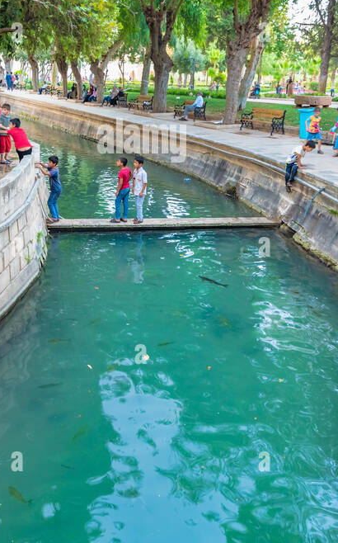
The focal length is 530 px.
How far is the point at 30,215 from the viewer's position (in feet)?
34.8

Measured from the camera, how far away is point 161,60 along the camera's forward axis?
2906 cm

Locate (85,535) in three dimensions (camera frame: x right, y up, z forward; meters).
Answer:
(-0.75, -2.25, 5.11)

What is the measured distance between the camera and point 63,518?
5.26 metres

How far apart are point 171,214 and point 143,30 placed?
2126 centimetres

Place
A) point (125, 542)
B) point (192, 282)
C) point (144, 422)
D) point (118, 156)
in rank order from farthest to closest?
1. point (118, 156)
2. point (192, 282)
3. point (144, 422)
4. point (125, 542)

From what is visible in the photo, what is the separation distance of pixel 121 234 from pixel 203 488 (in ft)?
25.7

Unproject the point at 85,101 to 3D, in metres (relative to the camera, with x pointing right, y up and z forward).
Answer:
(-6.17, 12.51, 37.65)

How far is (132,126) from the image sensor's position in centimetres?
2513

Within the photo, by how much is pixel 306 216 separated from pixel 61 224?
579 cm

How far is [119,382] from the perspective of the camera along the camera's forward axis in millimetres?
7267

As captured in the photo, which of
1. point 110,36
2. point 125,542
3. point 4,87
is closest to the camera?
point 125,542

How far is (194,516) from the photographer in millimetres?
5356

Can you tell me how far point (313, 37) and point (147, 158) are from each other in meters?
27.0

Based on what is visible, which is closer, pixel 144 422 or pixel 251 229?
pixel 144 422

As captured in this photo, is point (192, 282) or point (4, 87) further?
point (4, 87)

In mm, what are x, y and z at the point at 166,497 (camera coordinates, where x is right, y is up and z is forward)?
(-44, -2089, 5550)

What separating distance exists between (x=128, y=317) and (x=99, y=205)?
7.23 m

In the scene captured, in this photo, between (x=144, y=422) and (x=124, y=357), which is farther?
(x=124, y=357)

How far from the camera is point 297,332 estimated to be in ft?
28.6

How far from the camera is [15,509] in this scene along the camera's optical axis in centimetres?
531

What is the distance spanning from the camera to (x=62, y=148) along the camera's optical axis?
25092 millimetres

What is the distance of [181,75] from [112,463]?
6487 centimetres
